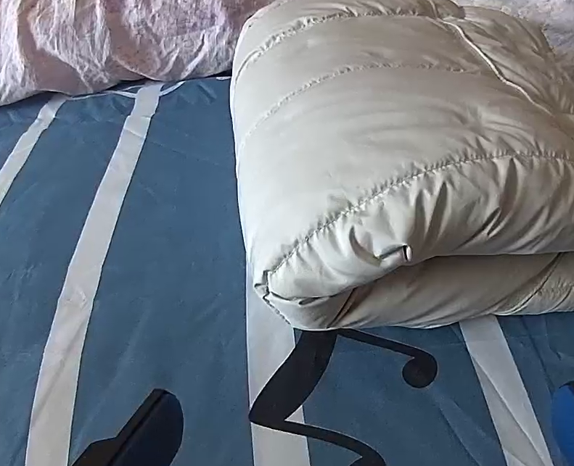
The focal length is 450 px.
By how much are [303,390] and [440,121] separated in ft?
0.517

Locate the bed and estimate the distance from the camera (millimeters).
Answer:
(80, 241), 314 millimeters

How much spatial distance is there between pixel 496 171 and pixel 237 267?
176 mm

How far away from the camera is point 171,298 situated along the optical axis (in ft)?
0.911

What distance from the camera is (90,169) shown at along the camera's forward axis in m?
0.381

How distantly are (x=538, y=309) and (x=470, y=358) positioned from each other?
58 mm

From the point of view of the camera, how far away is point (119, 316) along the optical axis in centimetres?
26.8

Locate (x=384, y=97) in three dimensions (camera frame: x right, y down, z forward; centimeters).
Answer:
(4.9, -7.2, 22.3)

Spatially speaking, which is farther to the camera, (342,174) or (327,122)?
(327,122)

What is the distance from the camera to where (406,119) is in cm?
20.8

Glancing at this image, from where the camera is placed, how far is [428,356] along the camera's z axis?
0.806 feet

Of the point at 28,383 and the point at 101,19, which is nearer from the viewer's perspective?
the point at 28,383

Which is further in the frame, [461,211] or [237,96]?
[237,96]

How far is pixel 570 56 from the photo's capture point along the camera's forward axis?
0.455 m

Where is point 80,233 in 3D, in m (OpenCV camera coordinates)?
(-0.161, -0.002, 0.322)

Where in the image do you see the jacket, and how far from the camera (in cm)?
(420,169), 18.9 cm

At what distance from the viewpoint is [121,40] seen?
451 mm

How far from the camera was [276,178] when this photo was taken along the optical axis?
0.226m

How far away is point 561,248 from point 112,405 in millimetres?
266
